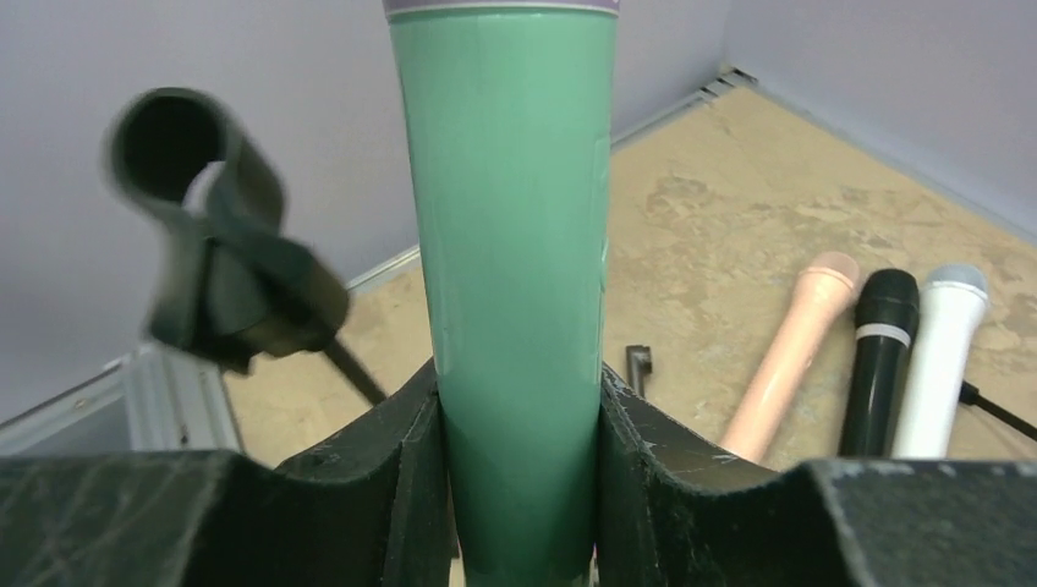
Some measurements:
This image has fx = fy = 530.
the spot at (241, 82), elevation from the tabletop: 21.0 cm
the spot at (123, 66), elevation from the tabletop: 25.4 cm
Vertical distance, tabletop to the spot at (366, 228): 1.6 cm
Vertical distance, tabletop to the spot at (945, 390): 3.4 cm
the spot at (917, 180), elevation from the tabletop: 0.0 cm
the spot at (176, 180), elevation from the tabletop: 31.5 cm
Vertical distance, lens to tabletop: 42.6 cm
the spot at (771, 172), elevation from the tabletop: 0.0 cm
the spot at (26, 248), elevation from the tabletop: 15.8 cm
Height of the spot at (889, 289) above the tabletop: 4.0 cm
